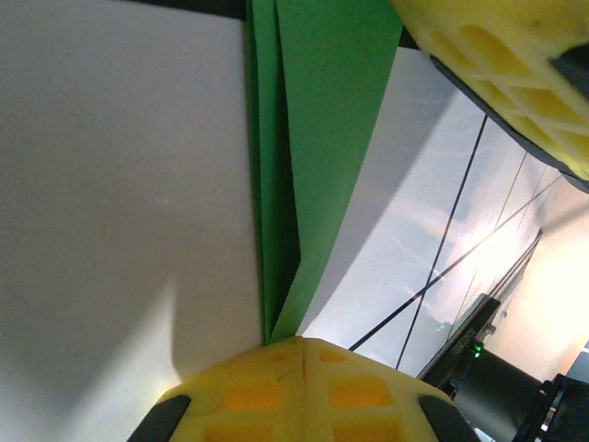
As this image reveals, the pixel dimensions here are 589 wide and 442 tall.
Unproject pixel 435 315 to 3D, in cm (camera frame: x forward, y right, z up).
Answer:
(21.6, 8.5, -5.5)

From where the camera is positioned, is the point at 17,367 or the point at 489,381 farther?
the point at 489,381

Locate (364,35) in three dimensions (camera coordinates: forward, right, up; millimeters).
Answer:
(64, 13, 33)

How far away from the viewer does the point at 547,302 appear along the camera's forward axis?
554mm

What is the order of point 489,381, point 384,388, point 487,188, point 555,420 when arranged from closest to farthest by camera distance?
point 384,388, point 487,188, point 555,420, point 489,381

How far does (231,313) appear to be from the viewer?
73 millimetres

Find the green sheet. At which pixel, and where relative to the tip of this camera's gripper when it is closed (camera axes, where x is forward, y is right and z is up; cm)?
(322, 110), offset (-2.9, 0.4, 5.4)

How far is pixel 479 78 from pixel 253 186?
4.4 centimetres

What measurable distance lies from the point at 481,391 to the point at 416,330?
0.154 m

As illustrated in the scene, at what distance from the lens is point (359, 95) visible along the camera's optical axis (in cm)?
7.0

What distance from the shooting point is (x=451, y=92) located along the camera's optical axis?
105 millimetres

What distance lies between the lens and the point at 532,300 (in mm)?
568

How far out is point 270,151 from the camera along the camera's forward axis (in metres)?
0.060

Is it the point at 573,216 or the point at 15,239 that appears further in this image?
the point at 573,216

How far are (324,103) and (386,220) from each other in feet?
0.177

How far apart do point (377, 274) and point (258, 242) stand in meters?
0.064

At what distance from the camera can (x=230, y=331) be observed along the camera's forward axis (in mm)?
75

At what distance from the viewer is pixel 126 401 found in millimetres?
62
